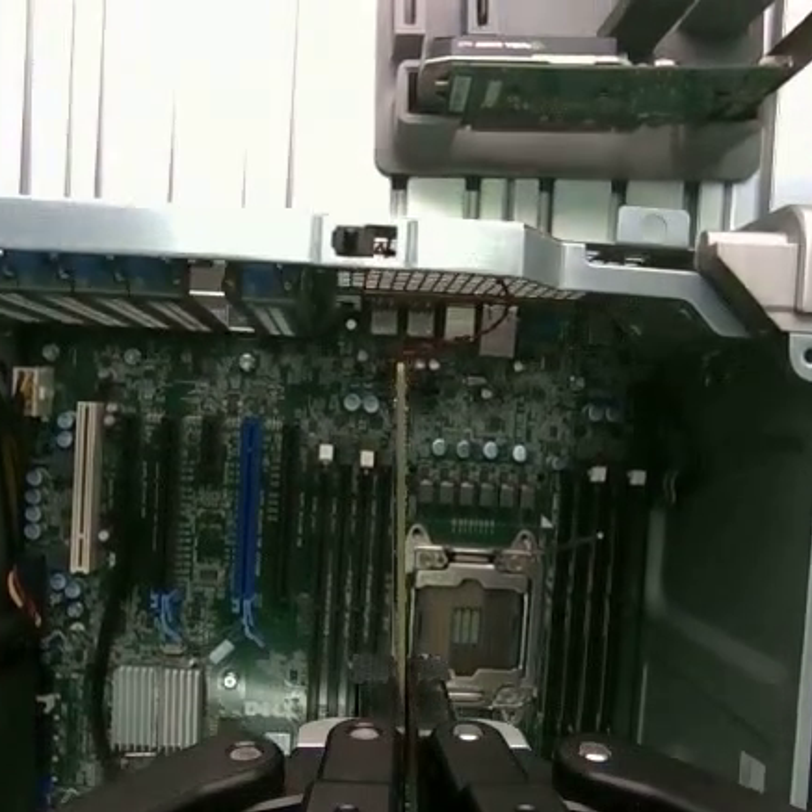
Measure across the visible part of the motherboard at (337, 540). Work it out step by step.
Actual size ≈ 30.0 cm
Edges: (46, 567), (625, 514)
Size in the image = √((625 − 46)² + (567 − 514)²) = 581 px
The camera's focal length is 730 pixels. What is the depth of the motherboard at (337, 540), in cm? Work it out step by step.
Distance from the camera = focal length × actual size ÷ size in the image = 730 × 30.0 ÷ 581 = 37.7 cm
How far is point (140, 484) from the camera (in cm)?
37.6
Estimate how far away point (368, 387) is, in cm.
37.8
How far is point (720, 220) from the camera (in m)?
0.398
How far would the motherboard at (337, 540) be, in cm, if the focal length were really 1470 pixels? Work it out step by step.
Distance from the camera = focal length × actual size ÷ size in the image = 1470 × 30.0 ÷ 581 = 75.9 cm
